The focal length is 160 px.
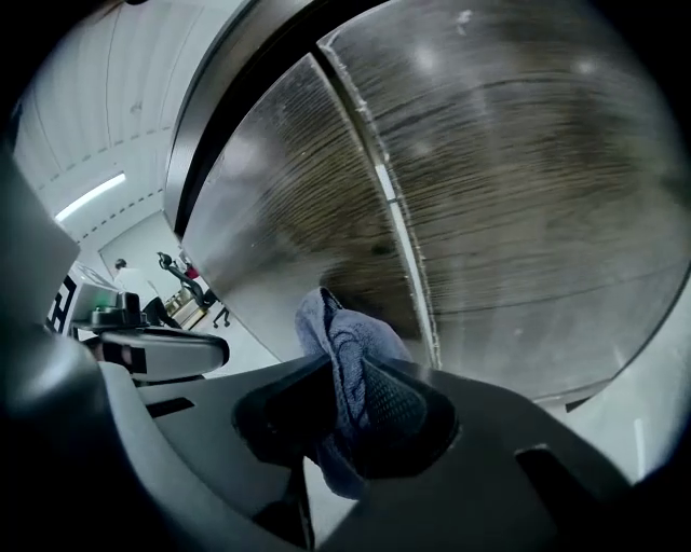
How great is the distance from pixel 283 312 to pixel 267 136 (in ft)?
0.619

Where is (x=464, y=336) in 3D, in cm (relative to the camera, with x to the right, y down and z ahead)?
(10.3, 5.4, 11.9)

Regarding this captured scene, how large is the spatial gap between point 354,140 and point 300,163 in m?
0.036

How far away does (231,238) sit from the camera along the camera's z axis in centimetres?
15.8

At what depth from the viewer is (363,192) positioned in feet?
0.285

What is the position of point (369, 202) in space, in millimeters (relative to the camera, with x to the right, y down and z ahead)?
(14, -42, 89)

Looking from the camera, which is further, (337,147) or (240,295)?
(240,295)

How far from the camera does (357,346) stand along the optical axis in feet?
0.332

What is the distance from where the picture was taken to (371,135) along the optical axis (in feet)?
0.219

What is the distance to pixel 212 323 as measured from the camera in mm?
1917

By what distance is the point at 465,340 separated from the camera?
0.395 feet

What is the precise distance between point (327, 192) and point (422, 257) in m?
0.071

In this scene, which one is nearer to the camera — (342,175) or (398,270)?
(342,175)

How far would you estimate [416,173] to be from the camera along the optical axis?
0.231 feet

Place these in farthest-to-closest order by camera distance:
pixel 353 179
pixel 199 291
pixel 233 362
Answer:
1. pixel 199 291
2. pixel 233 362
3. pixel 353 179

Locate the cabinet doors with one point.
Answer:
(518, 184)

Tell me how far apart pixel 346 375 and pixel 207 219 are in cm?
22.0

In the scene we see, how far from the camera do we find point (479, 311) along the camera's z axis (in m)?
0.099
